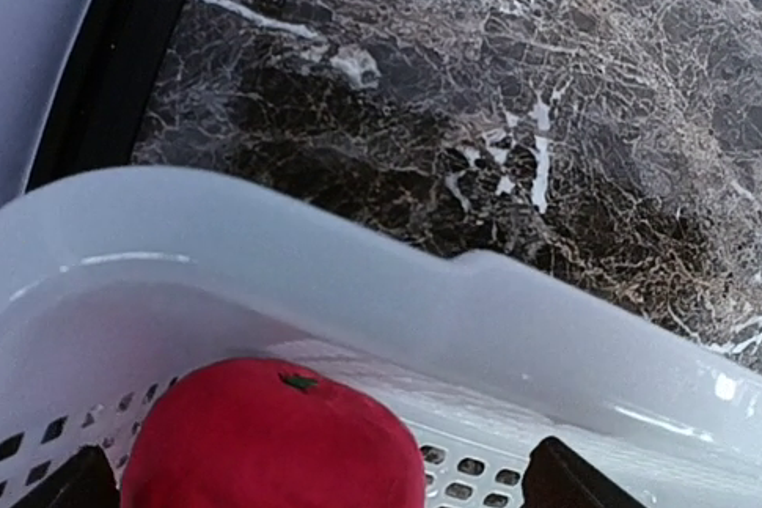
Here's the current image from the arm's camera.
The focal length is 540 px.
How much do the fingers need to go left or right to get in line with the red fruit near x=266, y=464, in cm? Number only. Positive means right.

-1.0

